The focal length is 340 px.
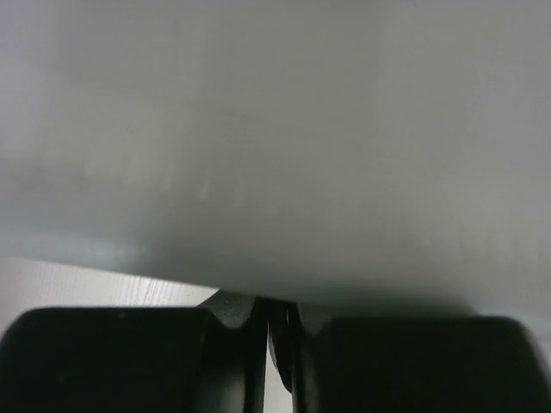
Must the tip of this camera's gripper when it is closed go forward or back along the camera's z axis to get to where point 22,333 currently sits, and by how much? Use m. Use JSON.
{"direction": "back", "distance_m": 0.116}

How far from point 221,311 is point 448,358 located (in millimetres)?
53

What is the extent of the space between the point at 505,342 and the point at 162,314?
35mm

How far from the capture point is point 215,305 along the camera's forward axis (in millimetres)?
81

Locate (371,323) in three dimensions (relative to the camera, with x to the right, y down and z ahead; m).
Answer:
(0.009, 0.012, 0.034)

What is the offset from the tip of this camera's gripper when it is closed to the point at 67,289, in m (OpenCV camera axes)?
(-0.208, 0.062, 0.179)

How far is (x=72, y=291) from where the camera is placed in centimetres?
32.9

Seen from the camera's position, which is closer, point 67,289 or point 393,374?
point 393,374

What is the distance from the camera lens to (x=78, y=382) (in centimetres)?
3.1

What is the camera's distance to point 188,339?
0.036m

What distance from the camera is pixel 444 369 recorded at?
0.031 m

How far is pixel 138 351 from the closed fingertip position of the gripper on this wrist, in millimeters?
117

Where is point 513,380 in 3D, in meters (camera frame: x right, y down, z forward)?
(0.021, 0.016, 0.030)

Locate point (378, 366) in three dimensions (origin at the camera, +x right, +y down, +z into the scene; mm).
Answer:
(9, 15, 32)

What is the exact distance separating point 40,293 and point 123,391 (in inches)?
14.75

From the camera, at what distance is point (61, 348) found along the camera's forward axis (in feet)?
0.107

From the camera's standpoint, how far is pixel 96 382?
0.101 ft

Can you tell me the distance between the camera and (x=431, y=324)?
3.4 centimetres

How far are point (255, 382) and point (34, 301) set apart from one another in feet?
1.110

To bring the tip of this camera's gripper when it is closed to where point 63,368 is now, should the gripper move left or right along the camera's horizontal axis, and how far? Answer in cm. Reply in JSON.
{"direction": "left", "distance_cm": 1.9}

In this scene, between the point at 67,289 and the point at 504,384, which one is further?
the point at 67,289

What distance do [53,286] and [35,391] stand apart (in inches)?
14.25

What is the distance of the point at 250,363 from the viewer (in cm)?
7.2
